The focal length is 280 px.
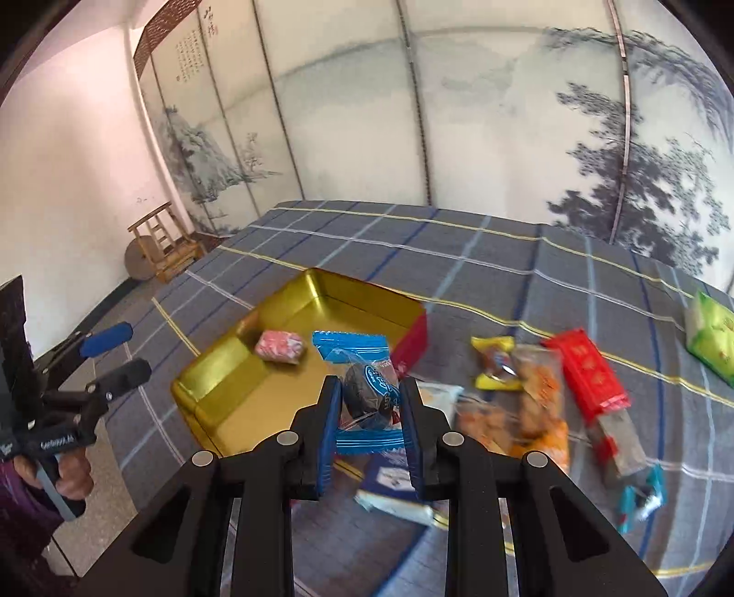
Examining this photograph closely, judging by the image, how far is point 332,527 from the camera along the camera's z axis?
171mm

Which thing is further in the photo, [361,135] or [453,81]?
[361,135]

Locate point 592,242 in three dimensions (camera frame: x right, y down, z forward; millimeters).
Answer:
(412, -127, 387)

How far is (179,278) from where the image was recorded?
0.56m

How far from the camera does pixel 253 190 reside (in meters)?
1.21

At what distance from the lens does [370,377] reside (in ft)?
0.38

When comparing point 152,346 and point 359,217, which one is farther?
point 359,217

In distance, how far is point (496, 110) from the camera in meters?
0.45

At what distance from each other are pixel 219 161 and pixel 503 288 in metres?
1.50

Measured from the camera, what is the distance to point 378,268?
420mm

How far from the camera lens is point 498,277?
35.8cm

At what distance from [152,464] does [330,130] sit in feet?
2.92

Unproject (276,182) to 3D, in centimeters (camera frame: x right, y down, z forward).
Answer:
(-37.7, -53.2, 103.2)

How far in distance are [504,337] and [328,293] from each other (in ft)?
0.76

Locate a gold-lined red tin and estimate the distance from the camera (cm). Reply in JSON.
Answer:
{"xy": [220, 391], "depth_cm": 29.1}

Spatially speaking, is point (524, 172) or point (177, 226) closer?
point (524, 172)

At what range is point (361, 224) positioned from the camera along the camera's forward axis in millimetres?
555

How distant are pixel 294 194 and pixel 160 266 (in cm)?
136.9

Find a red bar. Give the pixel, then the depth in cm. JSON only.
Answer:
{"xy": [592, 372], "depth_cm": 20.8}

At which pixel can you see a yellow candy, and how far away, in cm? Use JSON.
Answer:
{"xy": [498, 363], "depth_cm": 23.5}

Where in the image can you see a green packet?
(714, 335)
